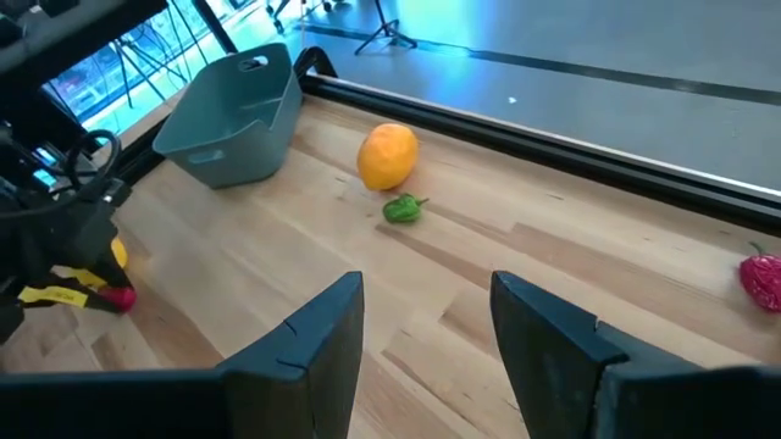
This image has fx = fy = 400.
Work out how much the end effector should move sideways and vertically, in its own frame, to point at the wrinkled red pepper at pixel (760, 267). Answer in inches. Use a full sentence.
The sideways and vertical offset from the gripper's axis to the wrinkled red pepper at pixel (760, 267) is 9.0 in to the right and 2.5 in down.
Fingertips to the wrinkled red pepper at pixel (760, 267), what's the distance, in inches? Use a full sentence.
The wrinkled red pepper at pixel (760, 267) lies roughly 10.7 in from the fingertips.
